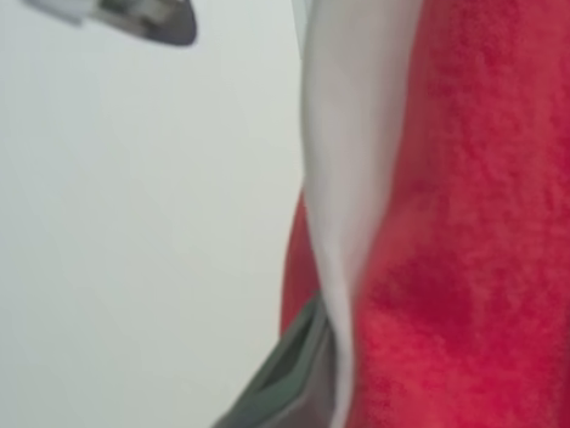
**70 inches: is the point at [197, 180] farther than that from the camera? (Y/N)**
N.

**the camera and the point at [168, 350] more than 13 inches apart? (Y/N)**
Y.

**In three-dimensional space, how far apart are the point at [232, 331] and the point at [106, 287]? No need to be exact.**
8 inches.

